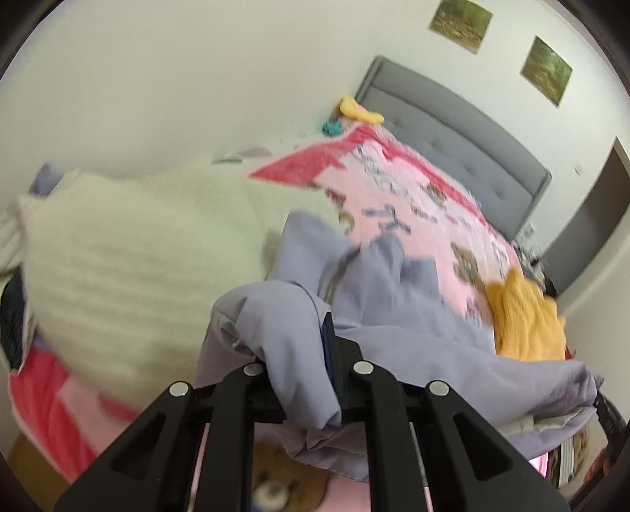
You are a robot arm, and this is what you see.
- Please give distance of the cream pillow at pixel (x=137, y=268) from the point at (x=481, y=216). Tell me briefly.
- approx 150.7 cm
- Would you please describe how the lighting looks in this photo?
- The room is brightly and fairly evenly lit, with the white walls looking pale.
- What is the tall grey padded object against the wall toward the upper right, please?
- It is the upholstered headboard of a bed.
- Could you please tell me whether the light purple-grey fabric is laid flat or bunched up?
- Bunched up and wrinkled
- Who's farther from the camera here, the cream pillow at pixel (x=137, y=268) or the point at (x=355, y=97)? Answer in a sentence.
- It would be the point at (x=355, y=97).
